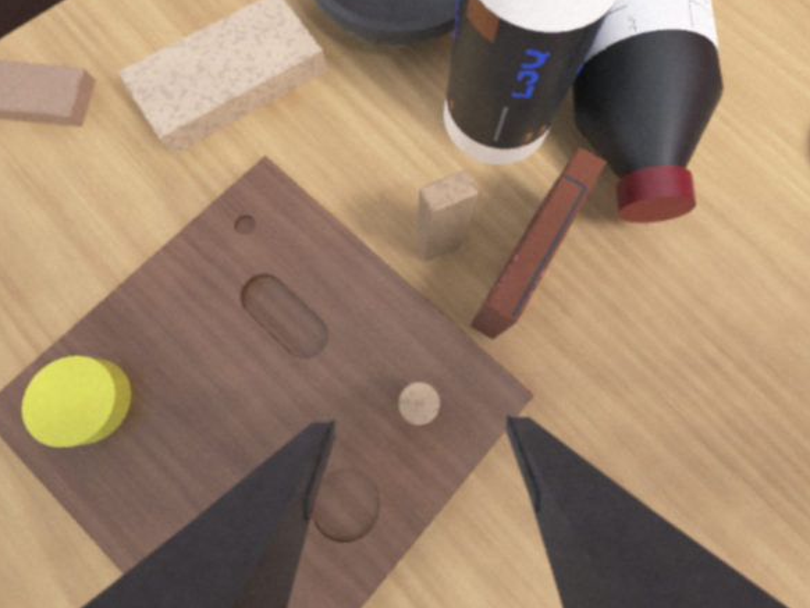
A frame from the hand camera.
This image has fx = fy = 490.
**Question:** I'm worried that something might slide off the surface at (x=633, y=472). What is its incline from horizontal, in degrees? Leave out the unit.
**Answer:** 0

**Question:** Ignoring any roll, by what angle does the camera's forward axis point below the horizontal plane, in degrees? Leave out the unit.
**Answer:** 79

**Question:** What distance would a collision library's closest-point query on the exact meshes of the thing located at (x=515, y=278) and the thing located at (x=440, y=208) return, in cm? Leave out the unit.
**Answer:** 2.2

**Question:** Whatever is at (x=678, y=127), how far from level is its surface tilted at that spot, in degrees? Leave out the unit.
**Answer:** 30

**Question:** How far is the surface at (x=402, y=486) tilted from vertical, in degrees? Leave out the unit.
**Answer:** 90

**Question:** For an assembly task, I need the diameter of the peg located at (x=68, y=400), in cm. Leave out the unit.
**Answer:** 3.3

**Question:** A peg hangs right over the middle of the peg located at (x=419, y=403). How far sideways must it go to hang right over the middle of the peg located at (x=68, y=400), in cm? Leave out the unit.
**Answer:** 13.3

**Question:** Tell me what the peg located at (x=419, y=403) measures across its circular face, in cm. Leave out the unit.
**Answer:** 1.5

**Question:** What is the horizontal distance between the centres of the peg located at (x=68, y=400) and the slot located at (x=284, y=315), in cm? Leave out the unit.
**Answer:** 8.3

